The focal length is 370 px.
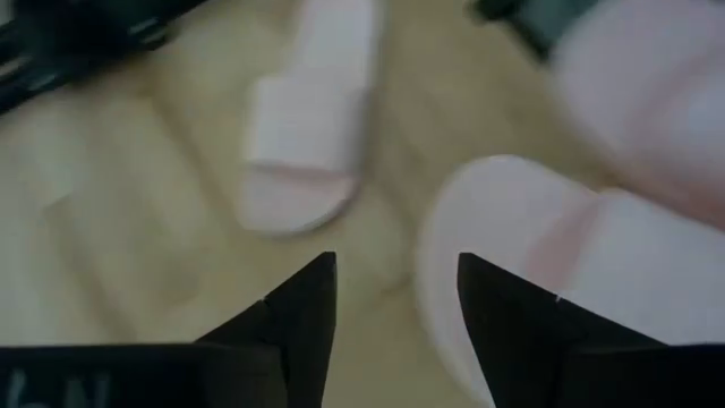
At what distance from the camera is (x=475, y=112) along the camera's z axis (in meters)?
0.349

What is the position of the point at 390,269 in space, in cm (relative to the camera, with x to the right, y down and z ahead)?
(2.2, 5.3, 31.9)

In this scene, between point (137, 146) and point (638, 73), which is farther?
point (137, 146)

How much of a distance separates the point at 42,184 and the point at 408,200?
36.6 centimetres

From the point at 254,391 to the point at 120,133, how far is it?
41.1cm

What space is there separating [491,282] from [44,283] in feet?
1.364

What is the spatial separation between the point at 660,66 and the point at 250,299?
0.313m

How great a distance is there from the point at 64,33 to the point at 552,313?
0.480 metres

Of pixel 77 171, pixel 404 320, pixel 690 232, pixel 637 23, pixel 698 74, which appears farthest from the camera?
pixel 77 171

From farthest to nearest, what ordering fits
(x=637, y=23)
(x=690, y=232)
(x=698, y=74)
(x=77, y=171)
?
(x=77, y=171) → (x=637, y=23) → (x=698, y=74) → (x=690, y=232)

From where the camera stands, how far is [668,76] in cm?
15.2

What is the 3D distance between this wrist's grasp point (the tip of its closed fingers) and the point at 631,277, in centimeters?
7.6

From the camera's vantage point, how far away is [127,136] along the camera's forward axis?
368 millimetres

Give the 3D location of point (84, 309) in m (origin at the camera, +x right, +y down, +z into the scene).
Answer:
(-0.254, 0.092, 0.328)

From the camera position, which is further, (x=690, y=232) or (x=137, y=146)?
(x=137, y=146)

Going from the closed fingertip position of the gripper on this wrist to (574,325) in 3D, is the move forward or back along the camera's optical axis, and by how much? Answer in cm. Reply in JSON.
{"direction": "back", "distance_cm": 4.7}

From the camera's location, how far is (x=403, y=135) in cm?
34.7

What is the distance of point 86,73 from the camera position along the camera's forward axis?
0.378 m

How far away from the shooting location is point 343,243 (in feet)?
1.070

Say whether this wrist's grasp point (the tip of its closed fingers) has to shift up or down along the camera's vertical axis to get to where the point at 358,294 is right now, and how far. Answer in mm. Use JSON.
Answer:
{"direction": "down", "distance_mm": 55}

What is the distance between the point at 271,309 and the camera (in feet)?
0.226

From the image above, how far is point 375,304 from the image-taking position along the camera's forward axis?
12.32 inches

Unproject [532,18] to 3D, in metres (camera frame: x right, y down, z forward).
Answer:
(0.170, -0.192, 0.368)

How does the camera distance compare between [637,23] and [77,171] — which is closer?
[637,23]

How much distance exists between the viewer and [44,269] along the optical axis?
0.340 meters

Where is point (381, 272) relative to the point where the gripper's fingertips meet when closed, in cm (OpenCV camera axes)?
(0.4, 3.7, 20.9)

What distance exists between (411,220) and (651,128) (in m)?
0.202
